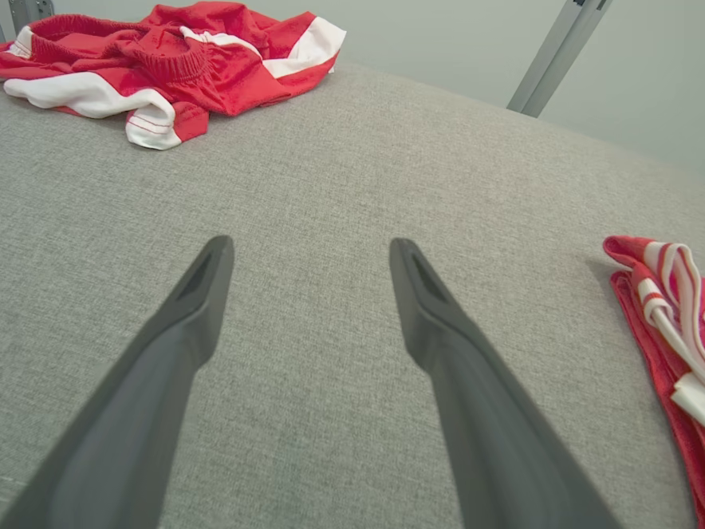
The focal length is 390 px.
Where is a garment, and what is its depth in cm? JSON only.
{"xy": [174, 67], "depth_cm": 25.9}
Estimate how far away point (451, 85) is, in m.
0.750
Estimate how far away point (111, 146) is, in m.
0.250
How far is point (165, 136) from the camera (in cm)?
25.2
